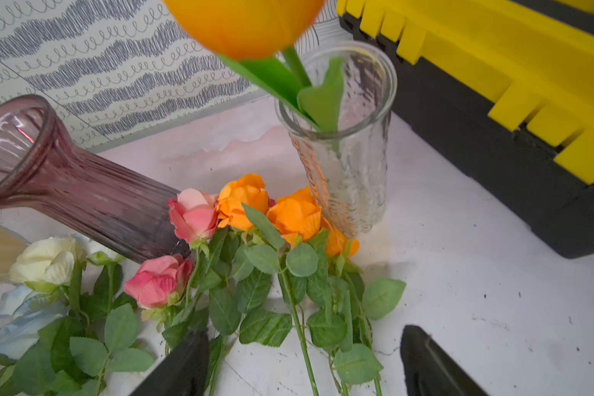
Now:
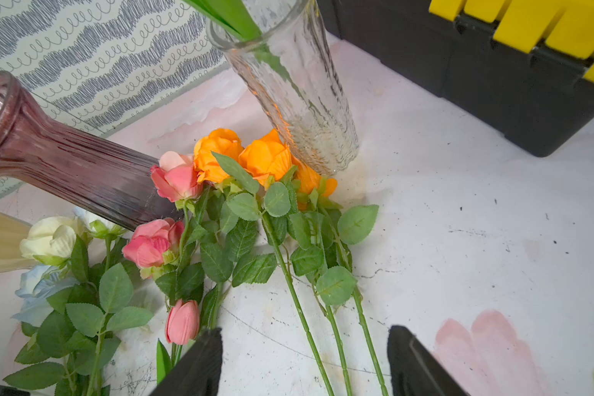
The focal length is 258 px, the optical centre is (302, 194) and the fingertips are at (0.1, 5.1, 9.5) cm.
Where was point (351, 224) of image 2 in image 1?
[375, 296]
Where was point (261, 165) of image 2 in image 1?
[290, 222]
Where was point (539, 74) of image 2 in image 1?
[591, 199]
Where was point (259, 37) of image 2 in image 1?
[336, 132]
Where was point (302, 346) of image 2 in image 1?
out of view
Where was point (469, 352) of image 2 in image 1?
out of view
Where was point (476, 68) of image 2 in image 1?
[517, 169]
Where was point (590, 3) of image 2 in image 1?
out of view
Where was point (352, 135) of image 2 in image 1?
[384, 205]
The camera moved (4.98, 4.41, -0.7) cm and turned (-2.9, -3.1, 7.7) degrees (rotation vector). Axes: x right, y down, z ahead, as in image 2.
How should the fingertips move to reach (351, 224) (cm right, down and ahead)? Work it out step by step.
In image 1: (375, 296)
Lens distortion: small
Without the rotation = (375, 296) rotated by (2.9, 3.1, -7.7) degrees = (401, 271)
Disparity in x = 401 - 351 = 50 px
Pixels from centre = 401 - 302 = 99 px
Depth = (focal length * move right - pixels from centre * move ahead) / disparity = (258 * 4.98 - 99 * (-0.7)) / 50 = (1284.84 - (-69.3)) / 50 = 1354.14 / 50 = 27.1 cm
Right of the camera: about 5.2 cm
Down from the camera: about 2.9 cm
Offset = (right, down, depth) - fingertips = (5.2, 2.9, 27.1) - (0.1, 5.1, 9.5) = (5.1, -2.2, 17.6) cm
Is that point where the fingertips would close? no
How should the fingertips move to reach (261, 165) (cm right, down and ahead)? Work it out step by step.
In image 1: (290, 222)
Lens distortion: small
Without the rotation = (290, 222) rotated by (2.9, 3.1, -7.7) degrees = (307, 209)
Disparity in x = 307 - 261 = 46 px
Pixels from centre = 307 - 302 = 5 px
Depth = (focal length * move right - pixels from centre * move ahead) / disparity = (258 * 4.98 - 5 * (-0.7)) / 46 = (1284.84 - (-3.5)) / 46 = 1288.34 / 46 = 28.0 cm
Right of the camera: about -4.4 cm
Down from the camera: about -2.9 cm
Offset = (right, down, depth) - fingertips = (-4.4, -2.9, 28.0) - (0.1, 5.1, 9.5) = (-4.5, -8.0, 18.5) cm
Is that point where the fingertips would close? no
